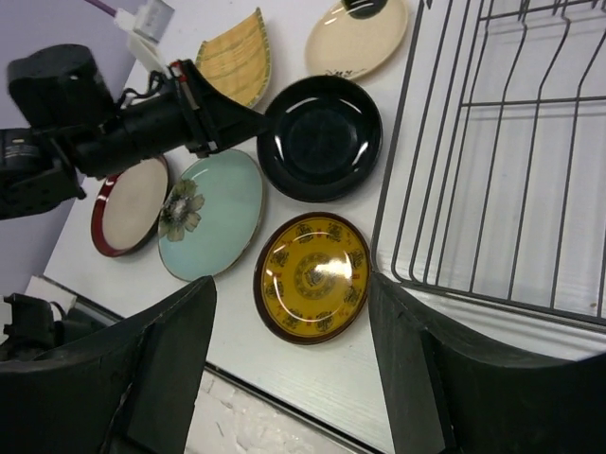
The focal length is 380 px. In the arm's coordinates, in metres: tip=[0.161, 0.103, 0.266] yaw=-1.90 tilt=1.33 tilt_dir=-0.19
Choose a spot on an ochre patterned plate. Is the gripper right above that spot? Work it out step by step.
Ochre patterned plate: at (312, 277)
Where the gripper would land: (436, 342)
Error right in the picture ~ -0.126 m
Error up in the picture ~ 0.082 m
Picture right, in the arm's axes = (cos(yaw), sin(yaw)) = (cos(-1.90), sin(-1.90)) = (-0.323, -0.946)
Picture up, in the arm's axes = (-sin(yaw), cos(yaw)) = (0.946, -0.323)
Move = error right * picture right + error up * picture up = -0.126 * (-0.323, -0.946) + 0.082 * (0.946, -0.323) = (0.118, 0.093) m
Target = tip + move = (0.161, 0.103) + (0.118, 0.093) = (0.279, 0.196) m
Length of the move = sqrt(0.118**2 + 0.093**2) = 0.150 m
Lined up (within 0.02 m)? 0.150 >= 0.02, so no
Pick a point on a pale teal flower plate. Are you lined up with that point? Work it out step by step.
Pale teal flower plate: at (213, 213)
Where the gripper would land: (436, 342)
Error right in the picture ~ -0.285 m
Error up in the picture ~ 0.203 m
Picture right, in the arm's axes = (cos(yaw), sin(yaw)) = (cos(-1.90), sin(-1.90)) = (-0.323, -0.946)
Picture up, in the arm's axes = (-sin(yaw), cos(yaw)) = (0.946, -0.323)
Move = error right * picture right + error up * picture up = -0.285 * (-0.323, -0.946) + 0.203 * (0.946, -0.323) = (0.284, 0.204) m
Target = tip + move = (0.161, 0.103) + (0.284, 0.204) = (0.445, 0.307) m
Length of the move = sqrt(0.284**2 + 0.204**2) = 0.350 m
Lined up (within 0.02 m)? 0.350 >= 0.02, so no
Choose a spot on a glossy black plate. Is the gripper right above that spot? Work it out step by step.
Glossy black plate: at (322, 137)
Where the gripper would land: (436, 342)
Error right in the picture ~ -0.087 m
Error up in the picture ~ 0.239 m
Picture right, in the arm's axes = (cos(yaw), sin(yaw)) = (cos(-1.90), sin(-1.90)) = (-0.323, -0.946)
Picture up, in the arm's axes = (-sin(yaw), cos(yaw)) = (0.946, -0.323)
Move = error right * picture right + error up * picture up = -0.087 * (-0.323, -0.946) + 0.239 * (0.946, -0.323) = (0.254, 0.005) m
Target = tip + move = (0.161, 0.103) + (0.254, 0.005) = (0.415, 0.108) m
Length of the move = sqrt(0.254**2 + 0.005**2) = 0.254 m
Lined up (within 0.02 m)? 0.254 >= 0.02, so no
